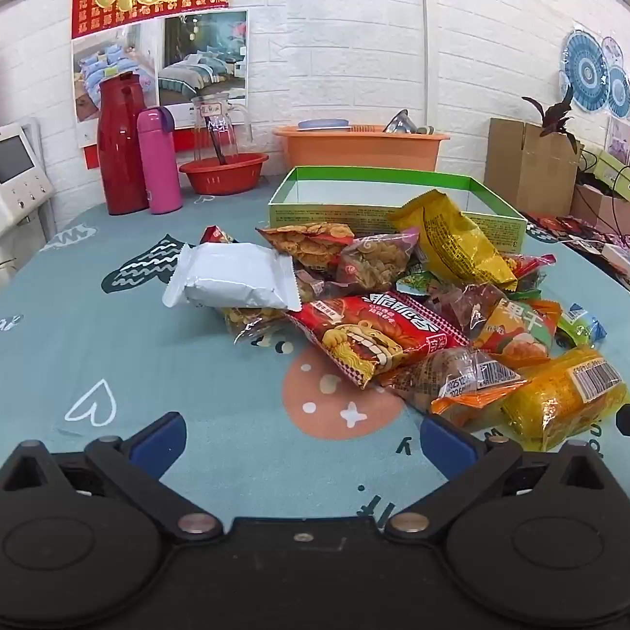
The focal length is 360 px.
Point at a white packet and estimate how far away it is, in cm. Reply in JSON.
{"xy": [232, 276], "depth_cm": 25.4}
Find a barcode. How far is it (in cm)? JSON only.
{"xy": [596, 380], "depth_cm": 16.6}
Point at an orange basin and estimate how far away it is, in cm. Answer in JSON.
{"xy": [358, 146], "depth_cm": 54.1}
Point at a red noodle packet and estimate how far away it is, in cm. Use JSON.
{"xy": [372, 335], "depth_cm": 23.4}
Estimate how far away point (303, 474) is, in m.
0.184
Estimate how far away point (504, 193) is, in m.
0.809
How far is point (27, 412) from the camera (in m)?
0.214
